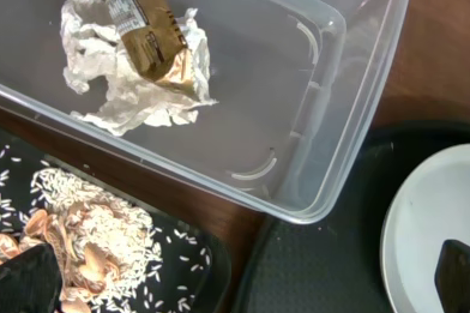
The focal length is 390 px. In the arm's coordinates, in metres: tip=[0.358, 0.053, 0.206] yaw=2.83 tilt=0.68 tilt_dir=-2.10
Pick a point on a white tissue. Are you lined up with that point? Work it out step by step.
White tissue: pixel (139, 104)
Spot straight below the gripper: (202, 225)
Error right in the image: about -0.047 m
Error up in the image: about 0.081 m
Image right, in the arm's axes = (cos(yaw), sin(yaw)) = (cos(2.83), sin(2.83)) = (-0.952, 0.307)
Image up, in the arm's axes = (-sin(yaw), cos(yaw)) = (-0.307, -0.952)
Move = error right * image right + error up * image up = -0.047 * (-0.952, 0.307) + 0.081 * (-0.307, -0.952) = (0.020, -0.092) m
Goal = tip + move = (0.358, 0.053) + (0.020, -0.092) = (0.378, -0.039) m
Distance to move = sqrt(0.020^2 + (-0.092)^2) = 0.094 m
Lined up (within 0.02 m)? 0.094 >= 0.02, so no
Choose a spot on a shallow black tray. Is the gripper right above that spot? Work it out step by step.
Shallow black tray: pixel (311, 294)
Spot straight below the gripper: (202, 225)
Error right in the image: about 0.088 m
Error up in the image: about -0.054 m
Image right, in the arm's axes = (cos(yaw), sin(yaw)) = (cos(2.83), sin(2.83)) = (-0.952, 0.307)
Image up, in the arm's axes = (-sin(yaw), cos(yaw)) = (-0.307, -0.952)
Move = error right * image right + error up * image up = 0.088 * (-0.952, 0.307) + (-0.054) * (-0.307, -0.952) = (-0.067, 0.078) m
Goal = tip + move = (0.358, 0.053) + (-0.067, 0.078) = (0.291, 0.131) m
Distance to move = sqrt((-0.067)^2 + 0.078^2) = 0.103 m
Lined up (within 0.02 m)? 0.103 >= 0.02, so no
